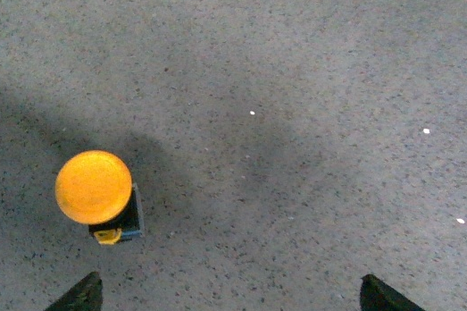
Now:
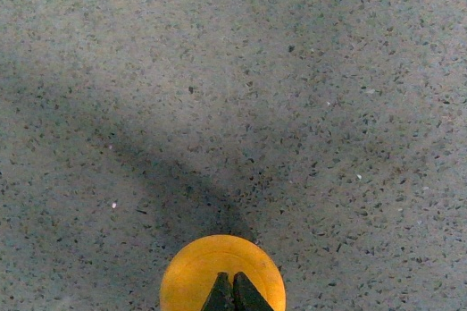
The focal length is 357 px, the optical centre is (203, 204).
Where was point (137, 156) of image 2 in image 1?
[54, 135]
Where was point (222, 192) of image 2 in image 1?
hidden
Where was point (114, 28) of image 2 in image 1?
[43, 49]
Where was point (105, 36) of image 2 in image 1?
[36, 53]
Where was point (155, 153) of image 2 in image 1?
[68, 133]
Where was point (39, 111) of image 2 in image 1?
out of view
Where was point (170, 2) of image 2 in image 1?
[85, 35]
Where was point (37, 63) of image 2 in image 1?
out of view
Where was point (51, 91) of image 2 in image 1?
out of view
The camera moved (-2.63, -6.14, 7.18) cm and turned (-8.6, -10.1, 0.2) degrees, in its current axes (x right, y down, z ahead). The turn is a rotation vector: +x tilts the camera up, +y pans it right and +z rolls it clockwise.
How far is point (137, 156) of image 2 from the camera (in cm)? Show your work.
In image 1: (54, 135)
Lens distortion: small
Corrected for the turn = (54, 135) rotated by (8.6, 10.1, -0.2) degrees = (119, 83)
Shift in y = 83 - 156 = -73 px
Pixels from centre = 83 - 204 = -121 px
Depth = (focal length * move down - pixels from centre * move ahead) / shift = (357 * (-6.14) - (-121) * 7.18) / (-73) = (-2191.98 - (-868.78)) / (-73) = -1323.2 / (-73) = 18.1 cm
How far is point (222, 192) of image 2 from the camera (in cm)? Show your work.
In image 1: hidden, so can't triangulate
Depth by eye: about 17.1 cm
